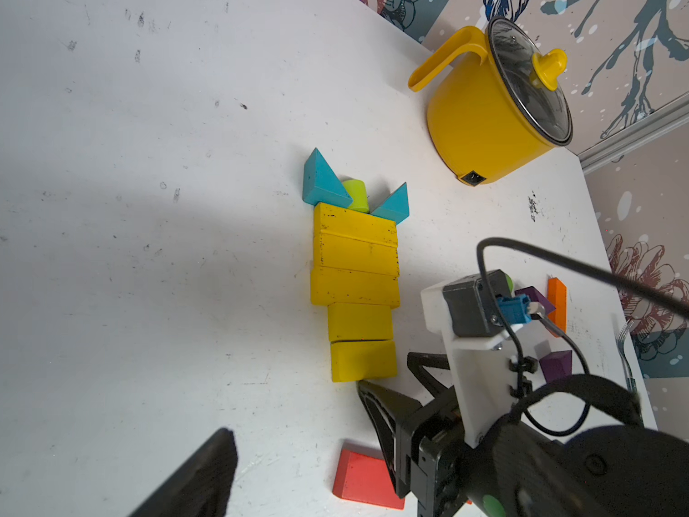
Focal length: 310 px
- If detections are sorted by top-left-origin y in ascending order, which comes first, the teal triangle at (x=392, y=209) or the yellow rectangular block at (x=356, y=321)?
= the teal triangle
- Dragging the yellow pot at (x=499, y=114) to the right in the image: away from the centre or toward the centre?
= away from the centre
